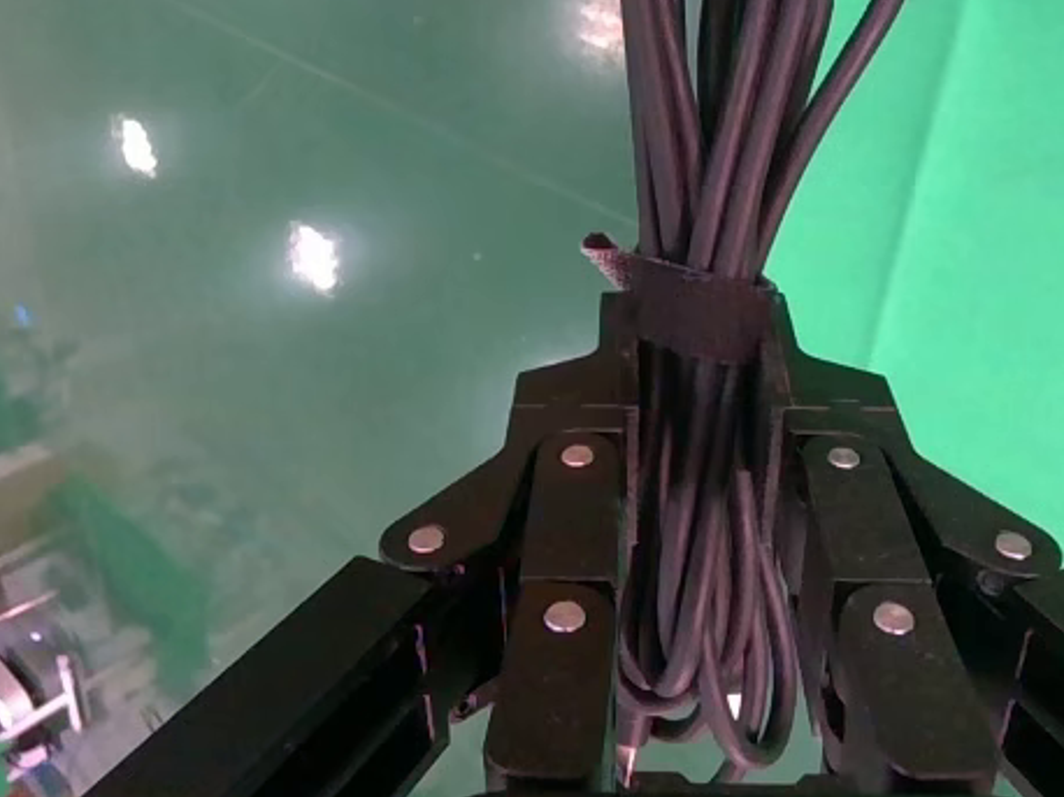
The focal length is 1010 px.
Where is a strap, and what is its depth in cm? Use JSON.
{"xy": [700, 310], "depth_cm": 14.6}
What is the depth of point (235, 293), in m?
0.80
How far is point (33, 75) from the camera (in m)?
0.87
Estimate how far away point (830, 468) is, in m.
0.12
